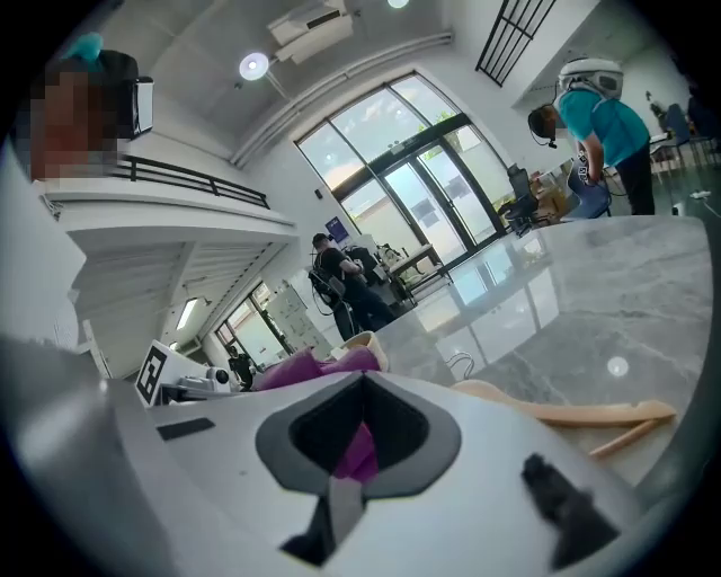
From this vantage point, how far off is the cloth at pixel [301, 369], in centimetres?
14.8

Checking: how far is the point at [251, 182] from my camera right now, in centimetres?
336.1

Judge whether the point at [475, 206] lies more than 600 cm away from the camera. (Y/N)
N

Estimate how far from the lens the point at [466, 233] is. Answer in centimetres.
313.2

